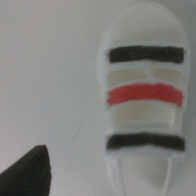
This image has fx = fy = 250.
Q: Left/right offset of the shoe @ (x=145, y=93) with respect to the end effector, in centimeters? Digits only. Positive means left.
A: -0.7
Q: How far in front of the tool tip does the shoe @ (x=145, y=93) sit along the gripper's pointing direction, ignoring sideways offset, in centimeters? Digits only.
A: 0.8
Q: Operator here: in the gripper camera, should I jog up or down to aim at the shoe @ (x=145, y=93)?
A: up
